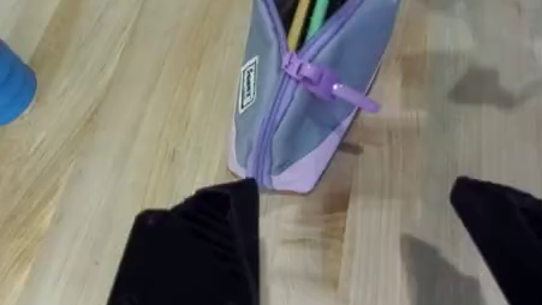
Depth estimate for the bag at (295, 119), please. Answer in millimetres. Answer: I'd say 283 mm.
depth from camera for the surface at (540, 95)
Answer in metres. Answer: The camera is 0.354 m from the surface at (540, 95).
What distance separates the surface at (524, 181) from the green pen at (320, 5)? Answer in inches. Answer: My estimate is 8.1 in.
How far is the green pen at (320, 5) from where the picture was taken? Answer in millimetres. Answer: Maybe 362 mm.
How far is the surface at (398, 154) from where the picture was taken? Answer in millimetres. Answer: Its depth is about 342 mm.
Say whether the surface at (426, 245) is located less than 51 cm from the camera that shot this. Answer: Yes
